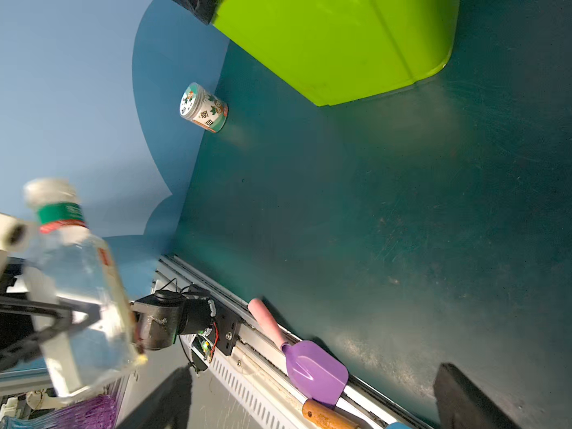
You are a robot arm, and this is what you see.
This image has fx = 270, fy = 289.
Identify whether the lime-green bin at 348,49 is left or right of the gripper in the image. Right, I think.
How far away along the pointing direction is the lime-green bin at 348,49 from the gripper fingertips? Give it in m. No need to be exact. 0.33 m from the fingertips.
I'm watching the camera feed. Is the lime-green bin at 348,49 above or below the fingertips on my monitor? The lime-green bin at 348,49 appears above the fingertips in the picture.
